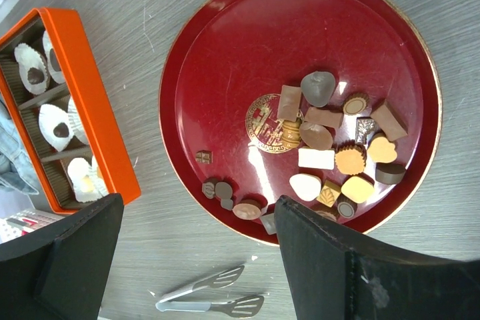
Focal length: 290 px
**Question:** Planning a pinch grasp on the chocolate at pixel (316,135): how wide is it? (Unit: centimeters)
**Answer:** Best guess: 3.3cm.

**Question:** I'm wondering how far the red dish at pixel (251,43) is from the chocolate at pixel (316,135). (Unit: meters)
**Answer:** They're about 0.122m apart.

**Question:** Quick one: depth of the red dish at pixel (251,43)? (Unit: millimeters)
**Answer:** 317mm or so.

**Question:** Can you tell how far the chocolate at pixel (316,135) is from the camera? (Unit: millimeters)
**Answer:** Around 298mm.

